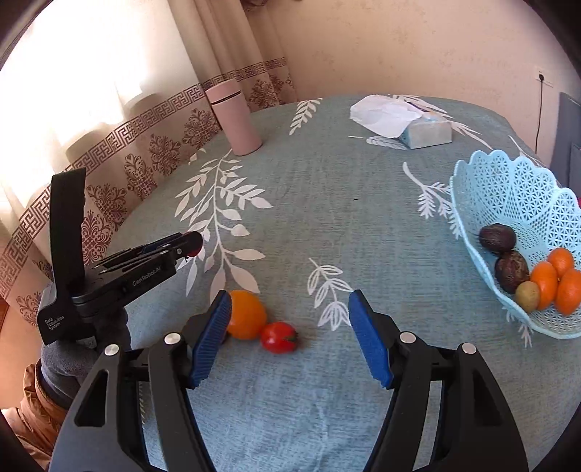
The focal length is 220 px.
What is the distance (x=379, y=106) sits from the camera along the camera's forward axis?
0.969 ft

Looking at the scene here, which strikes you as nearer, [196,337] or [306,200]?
[196,337]

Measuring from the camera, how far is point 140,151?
0.40 meters

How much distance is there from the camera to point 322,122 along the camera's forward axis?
0.42 meters

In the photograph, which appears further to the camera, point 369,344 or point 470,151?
point 470,151

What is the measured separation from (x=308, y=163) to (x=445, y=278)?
0.822ft

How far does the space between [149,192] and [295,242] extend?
0.40 m

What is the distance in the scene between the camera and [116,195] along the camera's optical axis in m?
0.42

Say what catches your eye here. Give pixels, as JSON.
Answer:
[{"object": "pale-blue lattice plastic basket", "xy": [523, 203]}]

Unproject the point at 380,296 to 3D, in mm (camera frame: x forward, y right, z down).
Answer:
(169, 76, 48)

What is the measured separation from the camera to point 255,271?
22.5cm

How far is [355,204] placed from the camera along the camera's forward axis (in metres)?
0.25

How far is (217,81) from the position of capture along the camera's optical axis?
554mm

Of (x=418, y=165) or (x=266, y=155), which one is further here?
(x=266, y=155)

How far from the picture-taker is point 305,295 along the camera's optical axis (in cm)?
19.1

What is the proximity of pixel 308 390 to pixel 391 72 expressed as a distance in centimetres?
124.1

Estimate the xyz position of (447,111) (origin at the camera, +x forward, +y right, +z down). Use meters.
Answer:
(0.334, 0.349, -0.277)

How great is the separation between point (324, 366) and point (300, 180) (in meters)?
0.24
